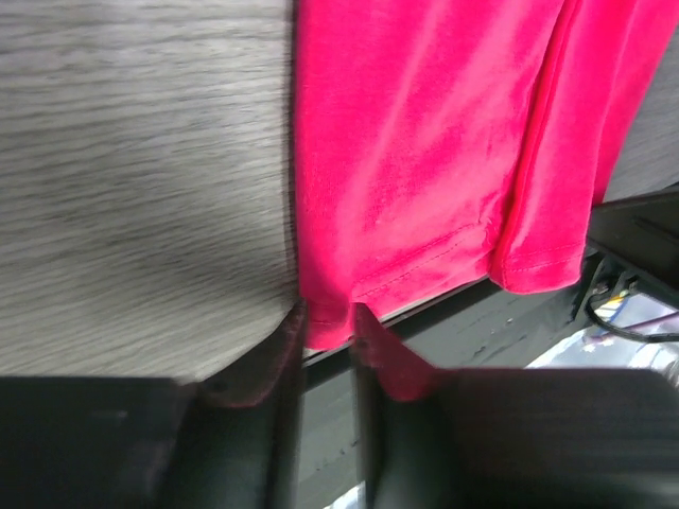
Which is further into the scene, the point at <383, 329> or the point at <594, 471>?
The point at <383, 329>.
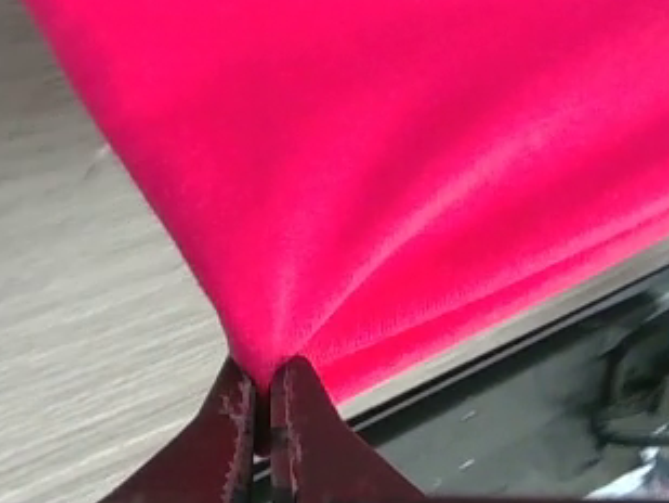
Which is further into the scene, the point at <124, 24> or the point at <509, 430>?
The point at <509, 430>.
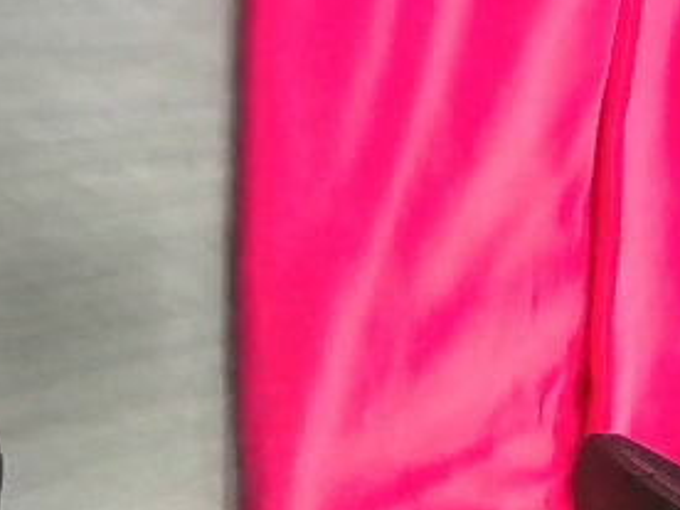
Which is further into the scene, the point at <57, 99> or the point at <560, 400>?
The point at <560, 400>.
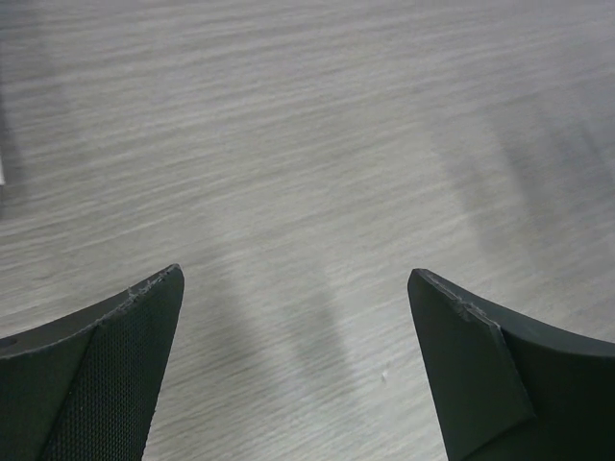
Which is further into the scene, the point at <587, 181> or the point at <381, 307>?
The point at <587, 181>.
